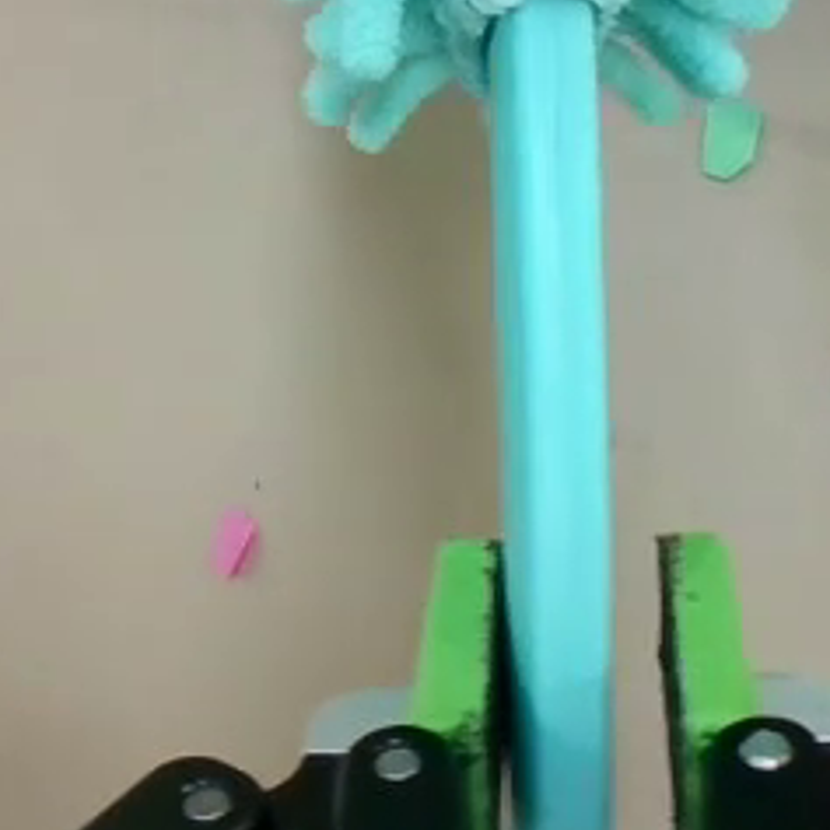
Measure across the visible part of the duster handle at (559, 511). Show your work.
Real size ≈ 1.1 cm
Opposite edges: (501, 513), (610, 510)
Size in pixels = √((610 − 501)² + (513 − 510)²) = 109 px
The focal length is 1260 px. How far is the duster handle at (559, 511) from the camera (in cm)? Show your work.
Depth = focal length × real size ÷ size in pixels = 1260 × 1.1 ÷ 109 = 12.7 cm
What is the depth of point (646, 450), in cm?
41.9
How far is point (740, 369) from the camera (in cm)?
42.5
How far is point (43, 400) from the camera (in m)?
0.404
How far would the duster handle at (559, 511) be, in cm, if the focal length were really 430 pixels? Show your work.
Depth = focal length × real size ÷ size in pixels = 430 × 1.1 ÷ 109 = 4.3 cm
